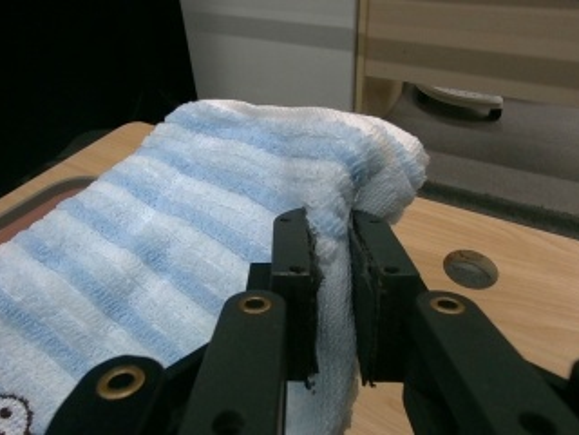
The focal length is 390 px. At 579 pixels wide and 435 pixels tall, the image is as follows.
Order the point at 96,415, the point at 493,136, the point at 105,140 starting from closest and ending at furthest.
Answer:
the point at 96,415
the point at 105,140
the point at 493,136

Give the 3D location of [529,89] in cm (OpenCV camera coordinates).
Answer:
(71.9, -38.3, 116.6)

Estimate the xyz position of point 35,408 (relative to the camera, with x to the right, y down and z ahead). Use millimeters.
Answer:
(-55, 41, 84)

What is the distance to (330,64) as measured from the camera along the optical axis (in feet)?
4.535

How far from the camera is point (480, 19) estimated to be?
1122mm

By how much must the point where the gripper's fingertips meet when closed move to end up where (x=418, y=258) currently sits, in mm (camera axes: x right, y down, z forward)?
(117, 34, 273)

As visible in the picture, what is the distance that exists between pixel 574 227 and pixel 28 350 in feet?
4.763

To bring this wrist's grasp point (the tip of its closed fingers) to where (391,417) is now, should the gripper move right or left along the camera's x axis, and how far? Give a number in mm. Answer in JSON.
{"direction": "right", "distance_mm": 62}

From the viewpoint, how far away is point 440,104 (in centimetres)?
183.5

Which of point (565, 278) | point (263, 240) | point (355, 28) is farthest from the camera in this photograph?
point (355, 28)

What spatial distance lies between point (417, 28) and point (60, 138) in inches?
48.67

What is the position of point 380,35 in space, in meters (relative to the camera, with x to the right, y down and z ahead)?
(0.297, -0.592, 1.272)

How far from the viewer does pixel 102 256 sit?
0.108m

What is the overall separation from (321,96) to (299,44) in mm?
203

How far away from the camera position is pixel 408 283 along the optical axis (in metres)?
0.074

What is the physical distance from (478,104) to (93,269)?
6.065 feet

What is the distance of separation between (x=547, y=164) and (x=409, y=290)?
65.58 inches

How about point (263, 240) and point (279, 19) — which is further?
point (279, 19)

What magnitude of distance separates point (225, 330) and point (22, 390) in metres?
0.057

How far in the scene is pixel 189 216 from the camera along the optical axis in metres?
0.119

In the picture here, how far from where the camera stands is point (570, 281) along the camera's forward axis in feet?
1.154

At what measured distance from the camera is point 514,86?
1181 mm

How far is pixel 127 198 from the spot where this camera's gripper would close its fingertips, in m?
0.068

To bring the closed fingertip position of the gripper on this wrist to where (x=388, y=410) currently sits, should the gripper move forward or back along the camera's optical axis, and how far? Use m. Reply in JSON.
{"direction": "forward", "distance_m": 0.167}

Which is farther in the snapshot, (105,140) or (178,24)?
(178,24)

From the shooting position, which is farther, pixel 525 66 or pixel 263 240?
pixel 525 66

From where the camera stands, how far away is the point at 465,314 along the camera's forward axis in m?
0.065
